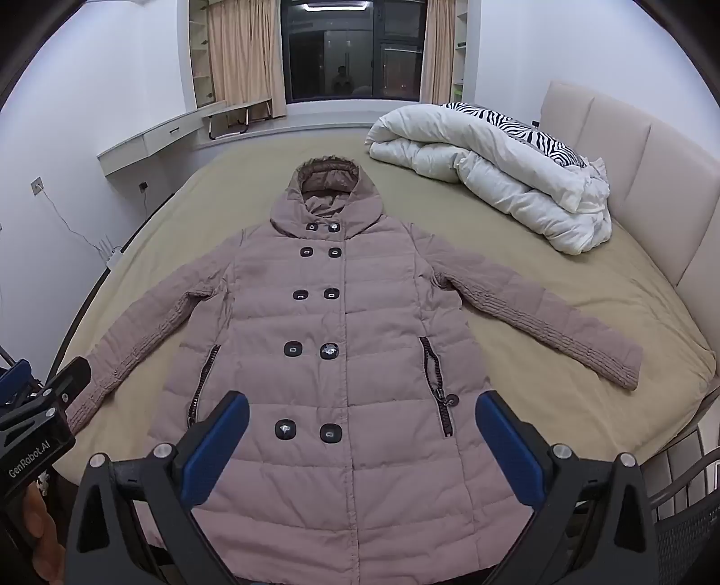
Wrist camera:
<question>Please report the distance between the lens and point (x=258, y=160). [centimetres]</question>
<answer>Around 105.9 centimetres.</answer>
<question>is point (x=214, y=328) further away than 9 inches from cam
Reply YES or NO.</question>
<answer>YES.</answer>
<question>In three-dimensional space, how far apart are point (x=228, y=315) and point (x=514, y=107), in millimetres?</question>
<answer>Roughly 3194 millimetres.</answer>
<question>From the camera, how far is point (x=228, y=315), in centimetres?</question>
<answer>It's roughly 41.4 centimetres from the lens.</answer>
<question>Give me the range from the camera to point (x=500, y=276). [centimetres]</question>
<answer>Close to 47.9 centimetres.</answer>
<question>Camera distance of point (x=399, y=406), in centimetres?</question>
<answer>Around 31.4 centimetres.</answer>
